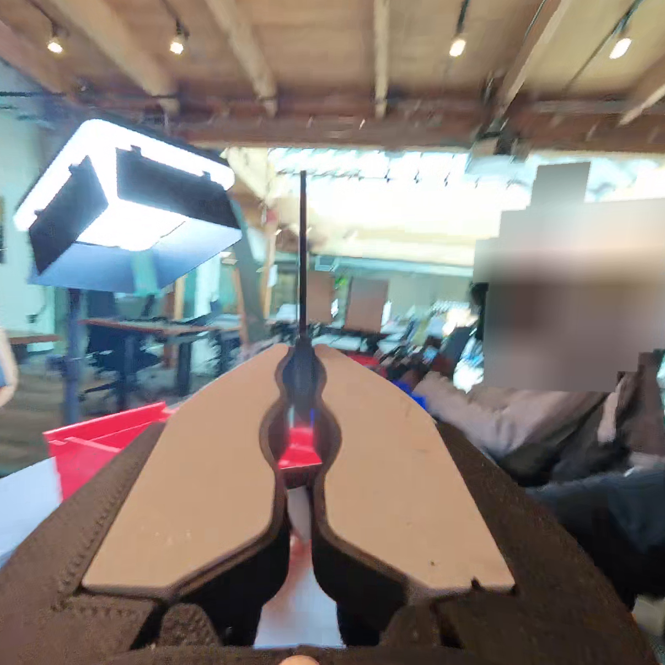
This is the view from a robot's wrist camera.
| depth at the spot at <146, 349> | 13 feet |
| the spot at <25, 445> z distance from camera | 8 feet |
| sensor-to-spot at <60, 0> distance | 12 feet |
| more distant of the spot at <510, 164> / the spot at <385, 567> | the spot at <510, 164> |
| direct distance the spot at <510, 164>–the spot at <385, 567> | 17 feet |
